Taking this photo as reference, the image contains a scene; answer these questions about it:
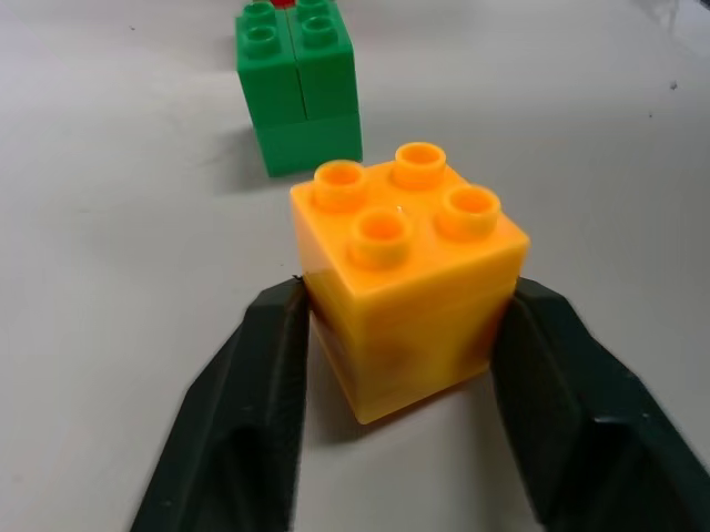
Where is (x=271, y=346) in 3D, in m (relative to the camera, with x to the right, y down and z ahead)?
(-0.014, 0.013, 0.072)

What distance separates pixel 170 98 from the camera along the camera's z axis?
179mm

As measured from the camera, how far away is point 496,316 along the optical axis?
85mm

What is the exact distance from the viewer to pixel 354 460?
0.085 meters

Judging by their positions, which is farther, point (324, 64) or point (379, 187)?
point (324, 64)

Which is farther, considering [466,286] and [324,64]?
[324,64]

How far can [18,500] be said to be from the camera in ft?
0.279

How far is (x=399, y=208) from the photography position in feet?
0.271

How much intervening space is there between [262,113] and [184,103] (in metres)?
0.066

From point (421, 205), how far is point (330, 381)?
42 mm

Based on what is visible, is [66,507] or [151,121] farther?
[151,121]

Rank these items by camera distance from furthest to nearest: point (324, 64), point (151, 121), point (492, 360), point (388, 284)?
point (151, 121) → point (324, 64) → point (492, 360) → point (388, 284)

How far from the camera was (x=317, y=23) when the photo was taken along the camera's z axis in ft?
0.420

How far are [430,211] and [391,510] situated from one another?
56 millimetres

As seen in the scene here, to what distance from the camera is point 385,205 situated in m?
0.084

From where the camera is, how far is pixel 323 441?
87mm

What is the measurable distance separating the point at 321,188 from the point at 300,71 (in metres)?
0.057

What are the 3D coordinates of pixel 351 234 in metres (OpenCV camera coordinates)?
(-0.001, -0.005, 0.071)

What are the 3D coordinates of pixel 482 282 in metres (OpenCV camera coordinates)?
(0.022, 0.003, 0.075)

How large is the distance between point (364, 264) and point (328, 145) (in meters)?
0.081

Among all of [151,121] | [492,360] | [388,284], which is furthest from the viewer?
[151,121]

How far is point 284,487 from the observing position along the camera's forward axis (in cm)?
6.8

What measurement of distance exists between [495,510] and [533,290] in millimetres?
41
